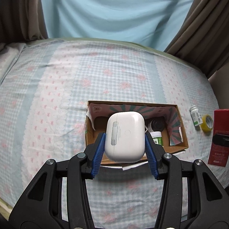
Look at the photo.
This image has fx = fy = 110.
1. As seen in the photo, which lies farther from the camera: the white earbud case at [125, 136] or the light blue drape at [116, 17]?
light blue drape
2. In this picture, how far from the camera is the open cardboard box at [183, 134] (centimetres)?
32.0
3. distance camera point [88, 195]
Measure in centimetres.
27.6
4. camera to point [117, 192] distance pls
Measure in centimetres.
29.5
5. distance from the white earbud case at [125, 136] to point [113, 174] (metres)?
0.282
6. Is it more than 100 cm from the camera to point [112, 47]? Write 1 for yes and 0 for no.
0
